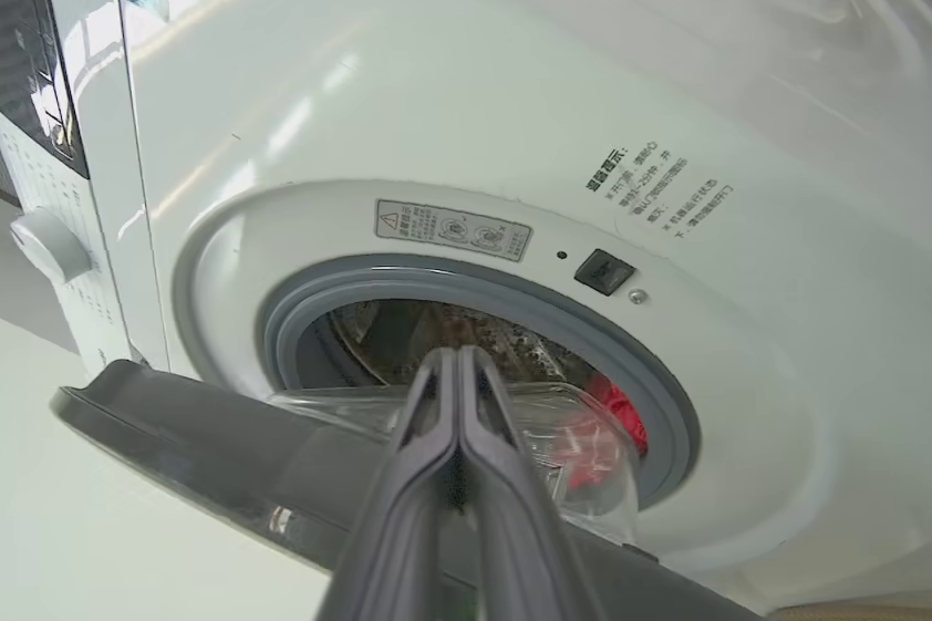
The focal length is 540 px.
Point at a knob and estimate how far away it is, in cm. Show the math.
Position in the image: (50, 244)
Opposite edges: (24, 214), (76, 276)
Apparent size = sqrt((76 - 24)^2 + (276 - 214)^2) = 81 px
Physical size: about 5.1 cm
Depth = focal length * physical size / apparent size = 540 * 5.1 / 81 = 34.0 cm
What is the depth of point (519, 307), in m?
0.267
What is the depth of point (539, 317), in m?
0.266
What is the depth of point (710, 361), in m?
0.257
